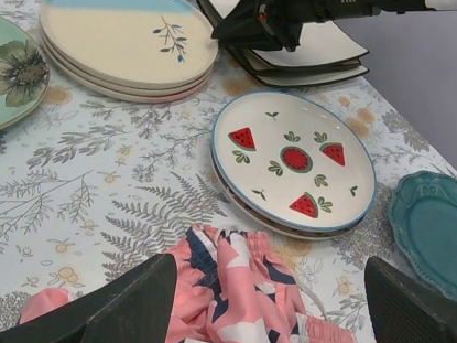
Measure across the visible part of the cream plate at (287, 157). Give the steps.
Physical size ≈ 20.2 cm
Opposite edges: (217, 120), (371, 204)
Size in pixels = √((371 - 217)² + (204 - 120)²) = 175 px
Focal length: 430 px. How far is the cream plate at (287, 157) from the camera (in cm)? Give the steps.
Distance = focal length · physical size / size in pixels = 430 · 20.2 / 175 = 49.6 cm
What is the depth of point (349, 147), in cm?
55.8
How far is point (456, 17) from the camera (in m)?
0.613
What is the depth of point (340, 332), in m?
0.400
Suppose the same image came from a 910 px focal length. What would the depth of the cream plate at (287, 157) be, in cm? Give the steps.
Distance = focal length · physical size / size in pixels = 910 · 20.2 / 175 = 105.0 cm
